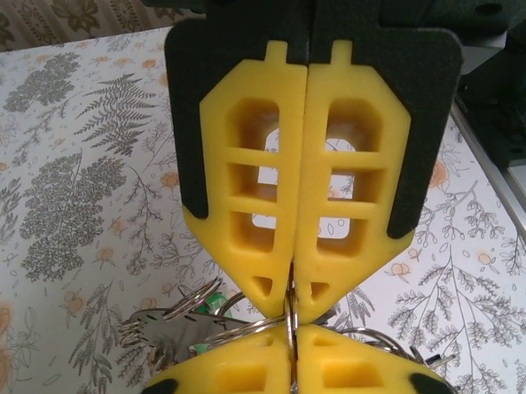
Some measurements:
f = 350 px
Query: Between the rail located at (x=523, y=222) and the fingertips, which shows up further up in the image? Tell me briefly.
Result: The rail located at (x=523, y=222) is further up in the image.
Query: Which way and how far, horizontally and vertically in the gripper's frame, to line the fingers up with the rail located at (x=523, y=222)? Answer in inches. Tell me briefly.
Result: Go 7.7 inches right and 2.4 inches down.
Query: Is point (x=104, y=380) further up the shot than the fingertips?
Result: No.
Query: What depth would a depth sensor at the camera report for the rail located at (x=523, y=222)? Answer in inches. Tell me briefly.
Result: The rail located at (x=523, y=222) sits 11.3 inches from the camera.
